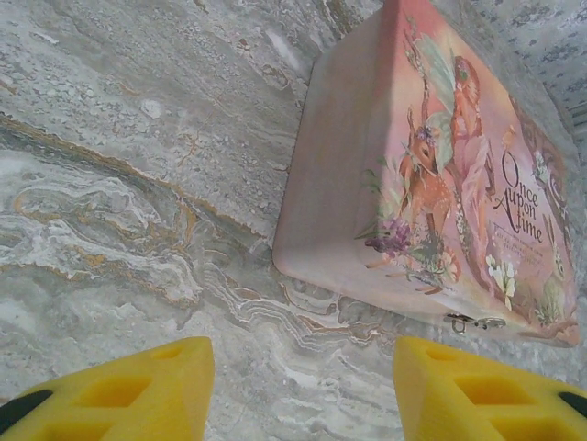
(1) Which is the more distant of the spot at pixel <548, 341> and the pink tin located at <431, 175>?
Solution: The spot at pixel <548, 341>.
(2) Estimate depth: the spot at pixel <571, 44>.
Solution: 548 mm.
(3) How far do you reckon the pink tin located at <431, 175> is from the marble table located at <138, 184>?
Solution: 150 mm.
